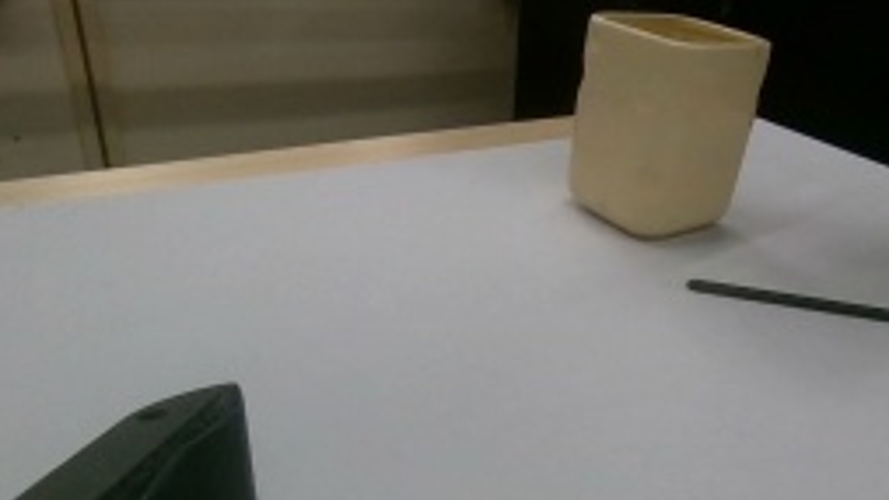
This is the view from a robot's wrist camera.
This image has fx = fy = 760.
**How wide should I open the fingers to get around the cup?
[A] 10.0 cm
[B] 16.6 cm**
A

